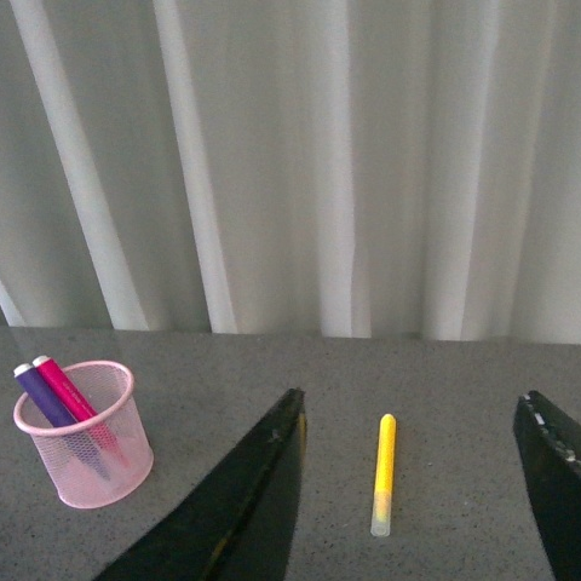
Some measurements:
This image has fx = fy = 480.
Question: Which way should the end effector shift to line up with the pink pen, left or right?
Answer: Left

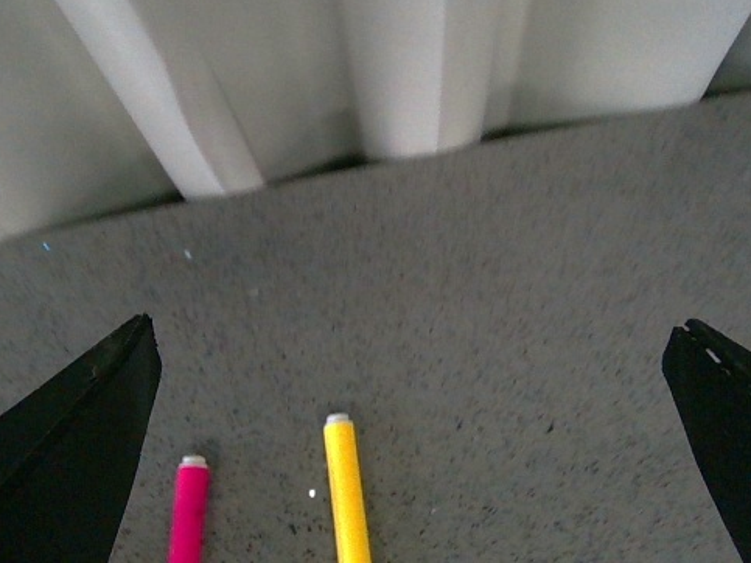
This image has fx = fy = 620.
Question: Which way should the end effector shift to line up with the pink pen, left or right?
Answer: Left

